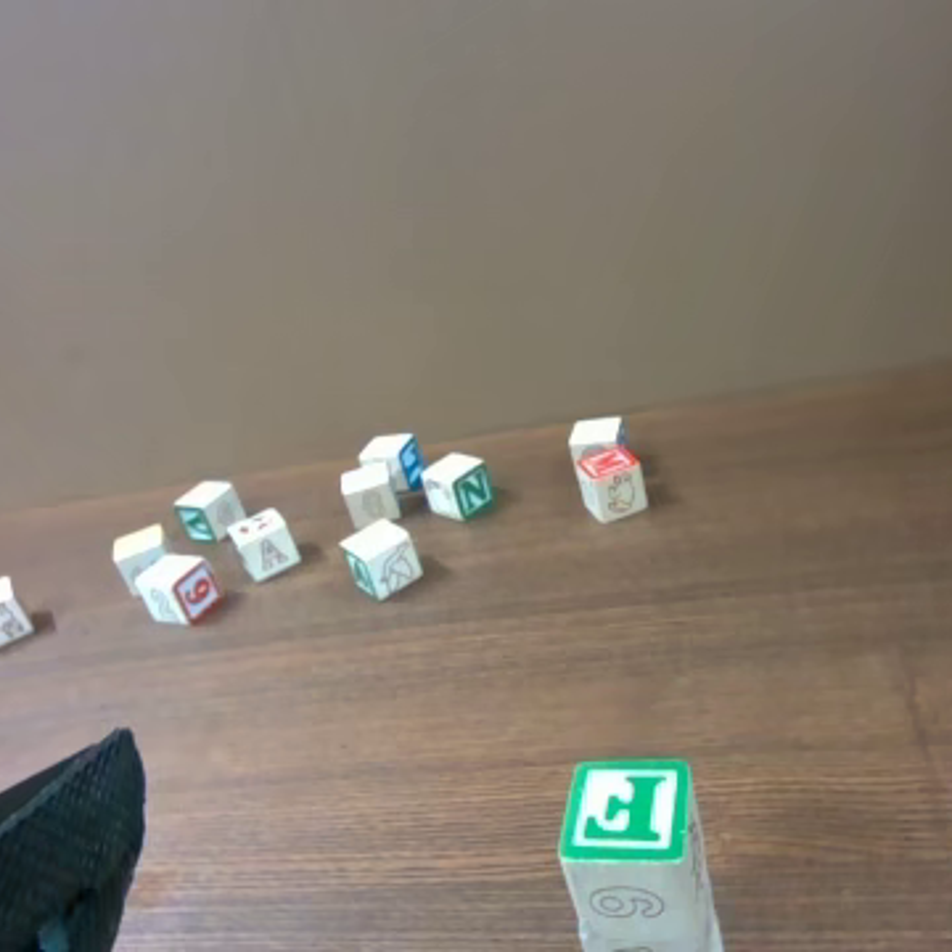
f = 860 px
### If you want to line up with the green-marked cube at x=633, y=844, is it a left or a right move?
right

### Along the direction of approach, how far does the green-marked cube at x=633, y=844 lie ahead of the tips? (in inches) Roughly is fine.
about 3in

